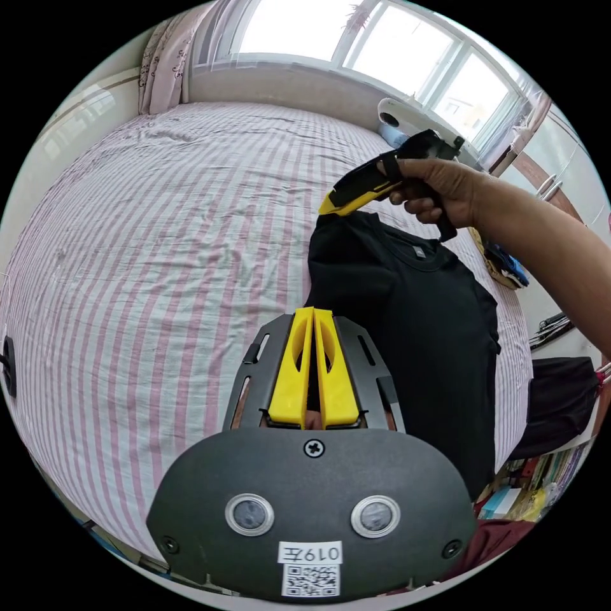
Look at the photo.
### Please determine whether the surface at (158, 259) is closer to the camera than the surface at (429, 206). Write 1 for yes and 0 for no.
0

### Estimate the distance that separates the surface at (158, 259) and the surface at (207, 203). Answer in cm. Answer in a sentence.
Taking depth into account, the surface at (158, 259) and the surface at (207, 203) are 14.2 centimetres apart.

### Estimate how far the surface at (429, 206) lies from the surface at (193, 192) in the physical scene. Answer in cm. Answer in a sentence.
The straight-line distance between the surface at (193, 192) and the surface at (429, 206) is 40.5 centimetres.

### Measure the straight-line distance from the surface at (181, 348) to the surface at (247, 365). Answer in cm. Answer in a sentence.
distance from the surface at (181, 348) to the surface at (247, 365) is roughly 15.7 centimetres

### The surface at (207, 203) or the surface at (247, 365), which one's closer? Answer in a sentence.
Checking the surface at (247, 365) against the surface at (207, 203), the one with less depth is the surface at (247, 365).

